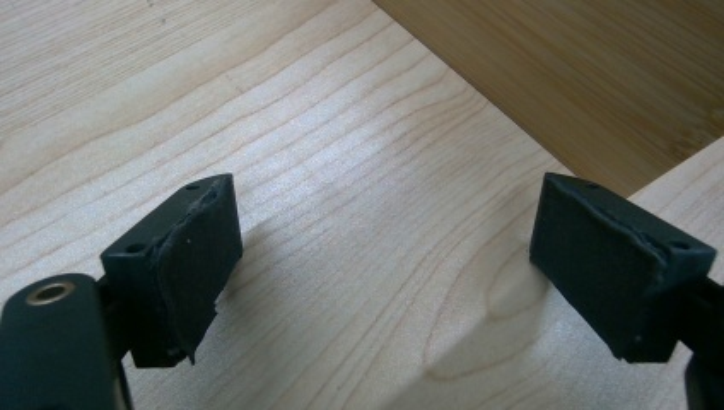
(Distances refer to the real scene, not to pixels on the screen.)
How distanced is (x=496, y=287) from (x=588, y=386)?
30 millimetres

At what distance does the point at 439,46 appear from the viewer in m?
0.125

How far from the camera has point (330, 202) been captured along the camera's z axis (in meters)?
0.106

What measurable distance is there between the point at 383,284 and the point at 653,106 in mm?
74

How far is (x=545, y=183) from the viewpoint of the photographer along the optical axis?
85 mm

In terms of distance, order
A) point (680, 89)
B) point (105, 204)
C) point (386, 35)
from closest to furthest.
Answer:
point (680, 89) < point (105, 204) < point (386, 35)

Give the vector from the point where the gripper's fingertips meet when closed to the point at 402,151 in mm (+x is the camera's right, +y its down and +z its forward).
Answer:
(2, -18, 1)

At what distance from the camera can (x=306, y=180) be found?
10.9 centimetres

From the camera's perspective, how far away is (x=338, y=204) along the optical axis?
4.15 inches

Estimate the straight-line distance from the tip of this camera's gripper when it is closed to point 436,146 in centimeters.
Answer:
2.4

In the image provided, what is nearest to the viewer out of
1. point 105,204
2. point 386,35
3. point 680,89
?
point 680,89

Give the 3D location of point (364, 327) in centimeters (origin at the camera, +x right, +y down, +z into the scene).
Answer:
(0.1, 3.0, 9.2)

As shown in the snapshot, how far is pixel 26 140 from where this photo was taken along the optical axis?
113 mm

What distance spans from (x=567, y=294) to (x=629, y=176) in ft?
0.128

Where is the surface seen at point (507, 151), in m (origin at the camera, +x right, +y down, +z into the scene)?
(0.045, -0.017, 0.113)

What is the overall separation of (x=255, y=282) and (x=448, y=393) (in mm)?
54

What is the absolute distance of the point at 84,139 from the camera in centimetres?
11.4

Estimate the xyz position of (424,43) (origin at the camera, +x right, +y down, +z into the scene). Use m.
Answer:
(0.022, -0.057, 0.130)

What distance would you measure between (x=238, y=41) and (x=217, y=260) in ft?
0.288

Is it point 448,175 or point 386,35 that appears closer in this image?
point 448,175

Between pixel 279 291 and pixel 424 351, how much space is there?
0.128 ft

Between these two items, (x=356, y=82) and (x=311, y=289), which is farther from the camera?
(x=356, y=82)

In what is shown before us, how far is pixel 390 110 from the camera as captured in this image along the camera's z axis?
119 millimetres

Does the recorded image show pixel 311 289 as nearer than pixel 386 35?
Yes

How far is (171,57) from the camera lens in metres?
0.128

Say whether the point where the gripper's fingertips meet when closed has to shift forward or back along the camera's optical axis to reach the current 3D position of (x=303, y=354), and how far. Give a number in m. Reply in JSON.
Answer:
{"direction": "back", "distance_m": 0.022}

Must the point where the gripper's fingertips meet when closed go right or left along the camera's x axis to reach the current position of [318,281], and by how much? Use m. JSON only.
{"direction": "left", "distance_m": 0.021}
